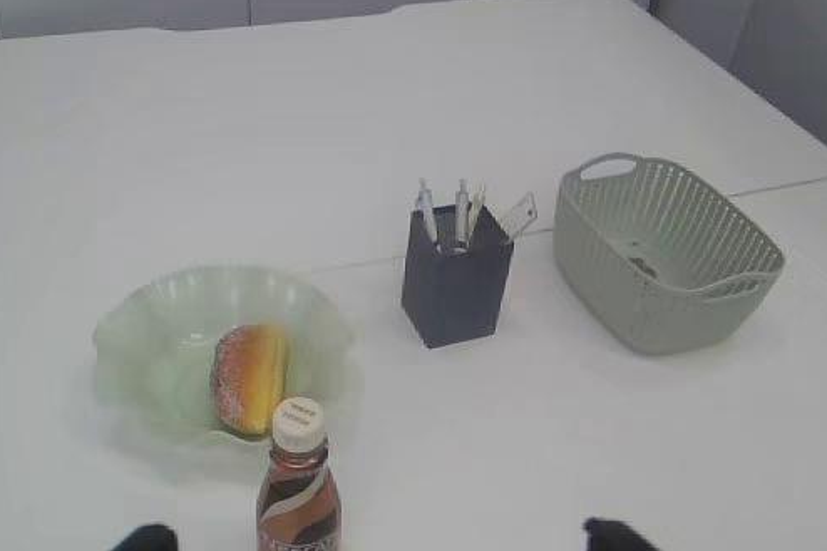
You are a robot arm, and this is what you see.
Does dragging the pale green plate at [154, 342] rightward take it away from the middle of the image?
no

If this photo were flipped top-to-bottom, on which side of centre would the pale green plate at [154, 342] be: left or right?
left

